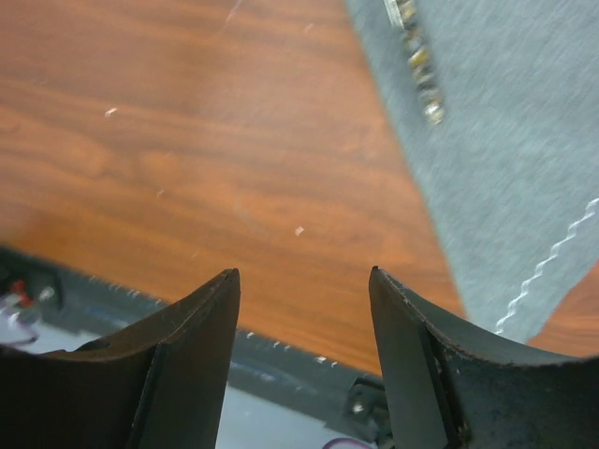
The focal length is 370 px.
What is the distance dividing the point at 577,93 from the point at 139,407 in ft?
1.006

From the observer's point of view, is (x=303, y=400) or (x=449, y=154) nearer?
(x=449, y=154)

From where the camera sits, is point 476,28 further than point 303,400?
No

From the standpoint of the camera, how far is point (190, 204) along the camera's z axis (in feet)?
1.243

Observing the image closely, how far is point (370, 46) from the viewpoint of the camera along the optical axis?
10.28 inches

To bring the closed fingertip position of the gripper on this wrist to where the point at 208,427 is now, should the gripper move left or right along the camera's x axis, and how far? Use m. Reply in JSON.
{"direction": "left", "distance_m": 0.026}

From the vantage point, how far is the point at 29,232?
1.531 ft

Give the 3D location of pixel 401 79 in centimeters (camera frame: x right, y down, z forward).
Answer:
(6.9, -11.0, 26.7)

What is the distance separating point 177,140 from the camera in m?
0.346

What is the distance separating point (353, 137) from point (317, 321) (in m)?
0.210

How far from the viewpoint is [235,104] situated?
0.314 metres

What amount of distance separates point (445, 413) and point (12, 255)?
598mm

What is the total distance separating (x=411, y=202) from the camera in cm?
31.7

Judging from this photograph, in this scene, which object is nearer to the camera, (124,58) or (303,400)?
(124,58)

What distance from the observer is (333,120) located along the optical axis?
30.0cm

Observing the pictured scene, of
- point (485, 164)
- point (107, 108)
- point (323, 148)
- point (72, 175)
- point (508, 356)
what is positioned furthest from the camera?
point (72, 175)

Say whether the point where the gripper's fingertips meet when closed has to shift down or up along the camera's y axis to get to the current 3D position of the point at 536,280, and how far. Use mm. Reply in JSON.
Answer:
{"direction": "down", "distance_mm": 25}

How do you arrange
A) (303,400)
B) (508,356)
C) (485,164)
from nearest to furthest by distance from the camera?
(508,356) → (485,164) → (303,400)

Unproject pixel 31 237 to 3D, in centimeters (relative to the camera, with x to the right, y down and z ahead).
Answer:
(-35.7, 0.9, 47.1)

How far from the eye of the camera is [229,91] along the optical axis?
31.0cm

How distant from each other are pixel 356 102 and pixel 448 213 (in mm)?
119

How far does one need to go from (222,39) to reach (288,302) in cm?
26.5

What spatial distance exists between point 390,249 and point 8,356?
32.4cm

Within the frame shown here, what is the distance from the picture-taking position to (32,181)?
16.56 inches

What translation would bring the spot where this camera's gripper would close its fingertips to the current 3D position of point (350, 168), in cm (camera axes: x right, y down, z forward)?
(3.9, -7.1, 16.7)

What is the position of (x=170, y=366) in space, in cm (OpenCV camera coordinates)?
(-2.8, 2.8, 7.5)

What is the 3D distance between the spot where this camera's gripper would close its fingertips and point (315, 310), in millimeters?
265
